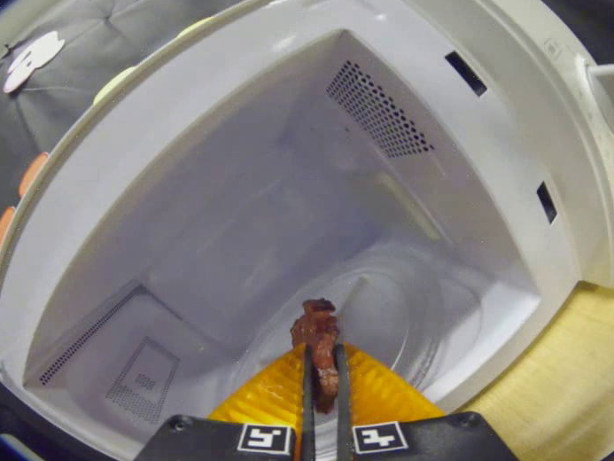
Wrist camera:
Input: Kindly provide the distance between pixel [422, 156] and pixel [444, 171]. Report lengths in cm.
Output: 1.4 centimetres.
Input: How far does pixel [454, 78] lie from the point of view of this shot?
(1) 8.8 centimetres
(2) 4.7 centimetres
(3) 16.4 centimetres
Output: (1) 8.8 centimetres
Input: what depth is pixel [201, 127] at
(1) 5.7 centimetres
(2) 3.8 centimetres
(3) 8.6 centimetres
Output: (3) 8.6 centimetres
Input: For this image, determine the depth of pixel [542, 249].
(1) 11.3 centimetres
(2) 18.0 centimetres
(3) 7.1 centimetres
(4) 28.7 centimetres
Output: (1) 11.3 centimetres
Input: What's the depth of pixel [422, 156] in this frame?
(1) 23.3 centimetres
(2) 12.5 centimetres
(3) 43.4 centimetres
(4) 6.7 centimetres
Output: (2) 12.5 centimetres
